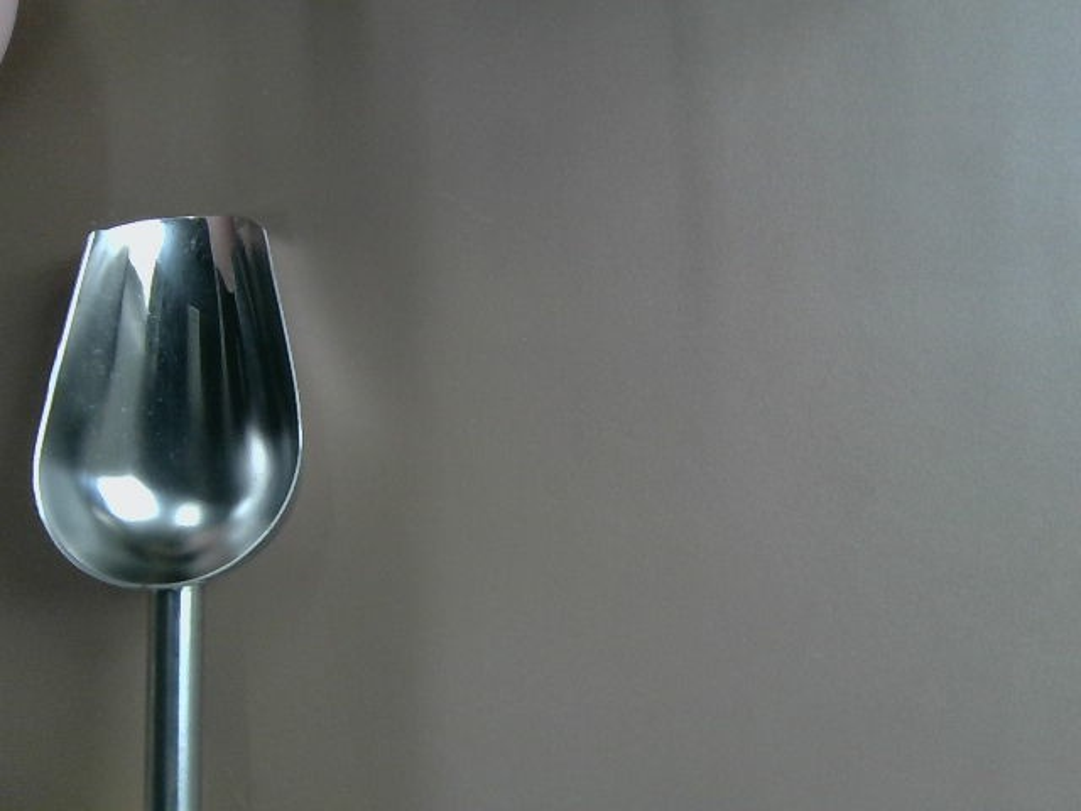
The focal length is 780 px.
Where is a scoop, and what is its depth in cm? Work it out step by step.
Pixel: (164, 406)
Edges: (32, 479), (273, 532)
Size in the image = √((273 - 32)² + (532 - 479)²) = 247 px
Actual size ≈ 8.7 cm
Depth = focal length · actual size / size in the image = 780 · 8.7 / 247 = 27.5 cm
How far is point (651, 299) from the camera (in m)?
0.32
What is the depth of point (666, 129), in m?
0.32
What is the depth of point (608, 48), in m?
0.32
